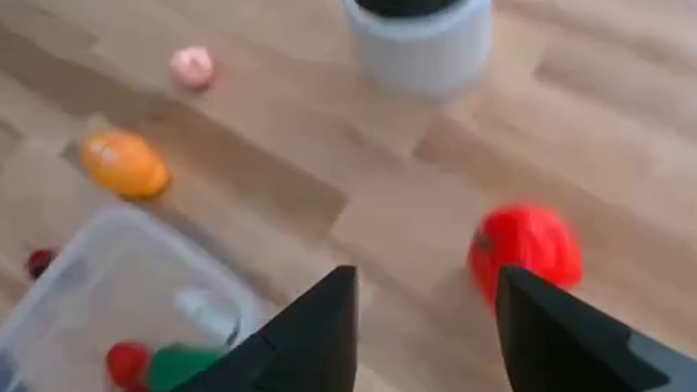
[request] How deep is the orange toy vegetable at <125, 168> relative to the fingertips, in the gripper's pointing direction in centimeters? Number only.
[reply] 25.8
[request] How deep is the glossy red fruit at <523, 238> relative to the fingertips, in the gripper's pointing direction in centimeters? Number only.
[reply] 15.6
[request] what's the side-to-side gap from the fingers to the glossy red fruit at <523, 238>
Give it in centimeters.
[reply] 6.3 to the right
[request] Check: the orange toy vegetable at <125, 168> lies to the left of the end effector? (yes/no)
[reply] yes
